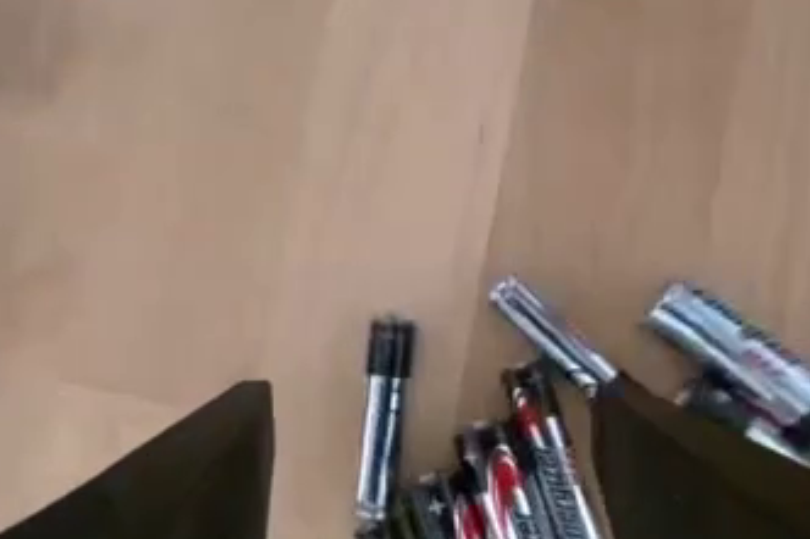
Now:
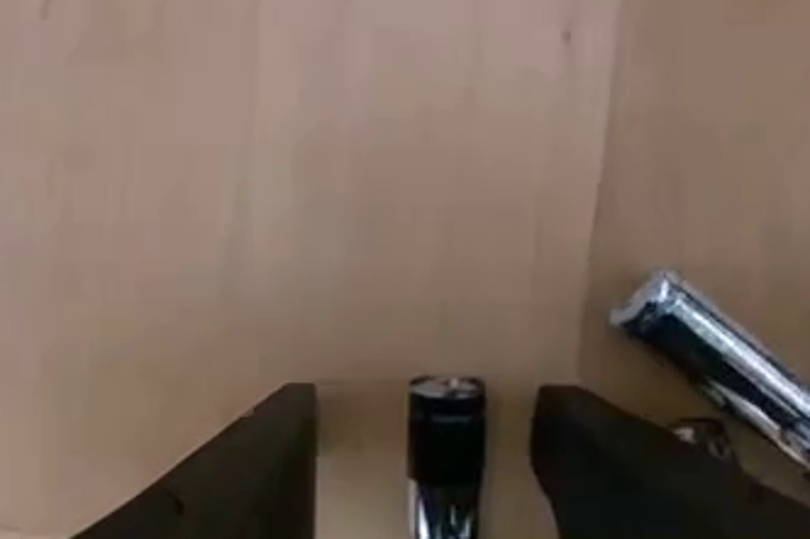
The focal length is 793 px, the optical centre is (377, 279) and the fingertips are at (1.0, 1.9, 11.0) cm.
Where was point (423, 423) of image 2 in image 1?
[374, 338]
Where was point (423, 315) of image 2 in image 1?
[386, 283]
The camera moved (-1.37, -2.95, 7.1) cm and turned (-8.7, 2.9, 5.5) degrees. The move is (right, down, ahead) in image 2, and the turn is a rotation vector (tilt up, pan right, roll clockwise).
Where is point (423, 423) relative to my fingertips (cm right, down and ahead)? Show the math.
Same point in image 1: (374, 338)
Lens distortion: small
With the camera's turn undone = (374, 338) rotated by (8.7, -2.9, -5.5) degrees = (334, 219)
Parallax in y = 219 - 423 = -204 px
Pixels from centre = 219 - 279 = -60 px
Depth = (focal length * move down - pixels from centre * move ahead) / parallax = (793 * (-2.95) - (-60) * 7.1) / (-204) = (-2339.35 - (-426)) / (-204) = -1913.35 / (-204) = 9.4 cm
Right of the camera = (x - centre x) * depth / focal length = (423 - 377) * 9.4 / 793 = 0.5 cm
Down from the camera = (y - centre y) * depth / focal length = (423 - 279) * 9.4 / 793 = 1.7 cm
Offset = (right, down, depth) - fingertips = (0.5, 1.7, 9.4) - (1.0, 1.9, 11.0) = (-0.5, -0.2, -1.6) cm
Between the fingers? yes
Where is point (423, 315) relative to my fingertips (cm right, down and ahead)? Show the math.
Same point in image 1: (386, 283)
Lens distortion: small
With the camera's turn undone = (386, 283) rotated by (8.7, -2.9, -5.5) degrees = (340, 163)
Parallax in y = 163 - 315 = -152 px
Pixels from centre = 163 - 279 = -116 px
Depth = (focal length * move down - pixels from centre * move ahead) / parallax = (793 * (-2.95) - (-116) * 7.1) / (-152) = (-2339.35 - (-823.6)) / (-152) = -1515.75 / (-152) = 10.0 cm
Right of the camera = (x - centre x) * depth / focal length = (423 - 377) * 10.0 / 793 = 0.6 cm
Down from the camera = (y - centre y) * depth / focal length = (315 - 279) * 10.0 / 793 = 0.5 cm
Offset = (right, down, depth) - fingertips = (0.6, 0.5, 10.0) - (1.0, 1.9, 11.0) = (-0.4, -1.4, -1.0) cm
Between the fingers? maybe
